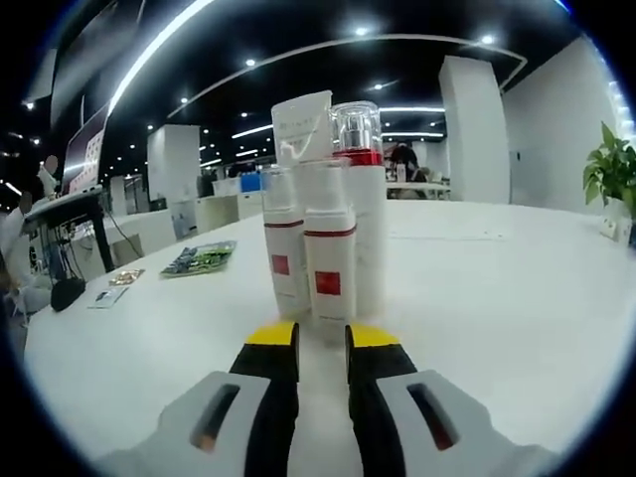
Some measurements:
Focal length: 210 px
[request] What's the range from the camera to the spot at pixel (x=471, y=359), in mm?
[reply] Approx. 103mm.
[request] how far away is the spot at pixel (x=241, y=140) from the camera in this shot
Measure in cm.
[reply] Approx. 467.1cm.
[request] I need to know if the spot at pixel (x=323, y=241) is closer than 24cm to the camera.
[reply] Yes.
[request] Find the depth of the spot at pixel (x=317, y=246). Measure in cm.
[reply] Approx. 12.6cm.
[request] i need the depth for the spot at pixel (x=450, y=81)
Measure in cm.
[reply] Approx. 168.9cm.
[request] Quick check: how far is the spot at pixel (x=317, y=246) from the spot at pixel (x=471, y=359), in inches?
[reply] Approx. 5.5in.
